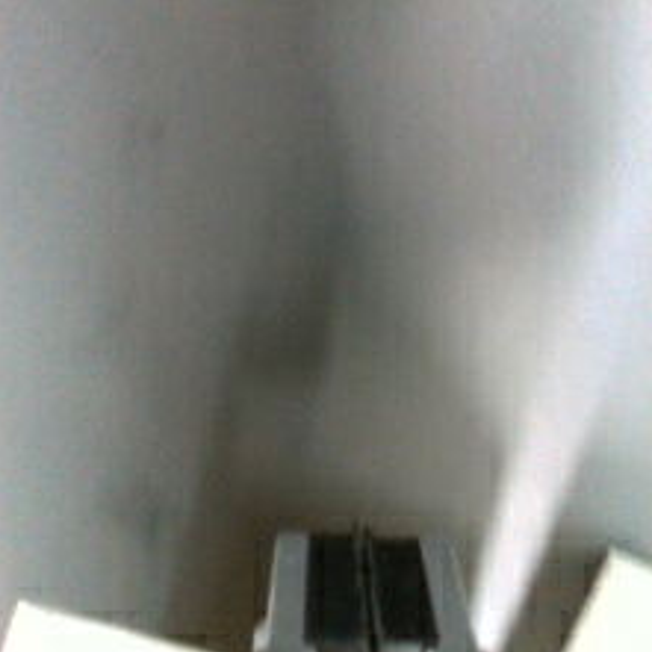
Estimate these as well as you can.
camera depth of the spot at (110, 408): 11.3 cm
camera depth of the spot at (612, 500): 12.3 cm
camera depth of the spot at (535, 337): 10.9 cm
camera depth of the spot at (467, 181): 9.8 cm
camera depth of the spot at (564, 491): 12.2 cm
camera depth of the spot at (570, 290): 10.6 cm
